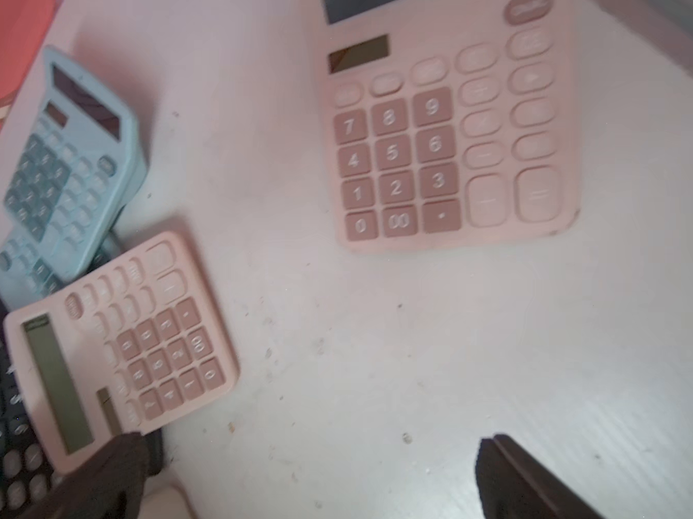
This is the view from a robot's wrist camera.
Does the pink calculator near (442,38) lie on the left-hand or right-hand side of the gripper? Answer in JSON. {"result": "right"}
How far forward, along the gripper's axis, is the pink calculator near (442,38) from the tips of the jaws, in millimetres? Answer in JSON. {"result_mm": 132}
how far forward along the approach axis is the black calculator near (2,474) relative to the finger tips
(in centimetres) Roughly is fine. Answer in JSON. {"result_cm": 10}
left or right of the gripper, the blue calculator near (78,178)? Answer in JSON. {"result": "left"}
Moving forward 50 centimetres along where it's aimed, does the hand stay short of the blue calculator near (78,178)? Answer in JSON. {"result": false}
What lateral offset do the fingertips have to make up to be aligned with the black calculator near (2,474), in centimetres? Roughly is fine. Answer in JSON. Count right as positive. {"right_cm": -24}
